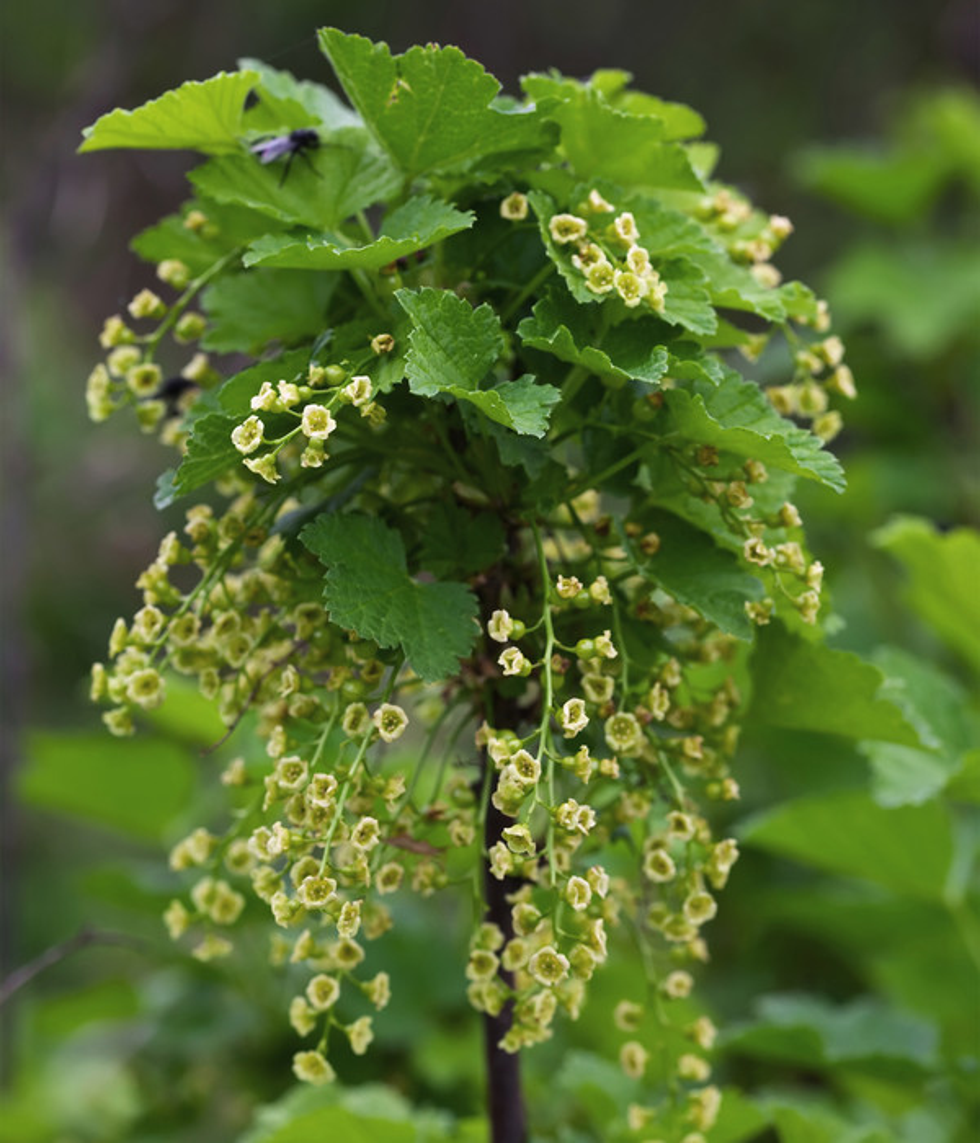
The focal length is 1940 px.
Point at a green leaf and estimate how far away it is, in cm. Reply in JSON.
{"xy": [373, 253], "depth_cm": 21.7}
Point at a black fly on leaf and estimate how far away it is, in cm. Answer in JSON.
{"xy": [288, 149], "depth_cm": 23.1}
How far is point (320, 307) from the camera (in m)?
0.243
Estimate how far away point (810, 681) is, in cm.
25.7
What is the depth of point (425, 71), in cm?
22.3
